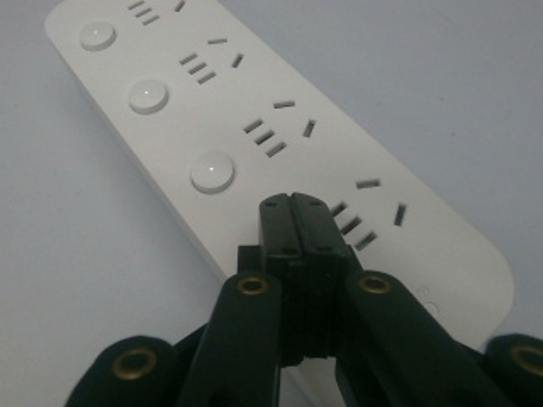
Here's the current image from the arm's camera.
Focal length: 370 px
**I'd like the distance from the camera to the spot at (236,311).**
64 mm.

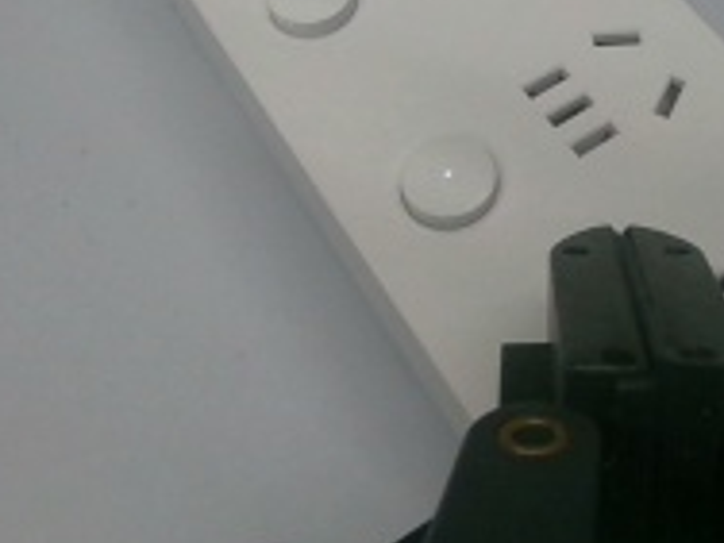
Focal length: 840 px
**I'd like the distance from the camera to the spot at (144,248).**
167 mm.

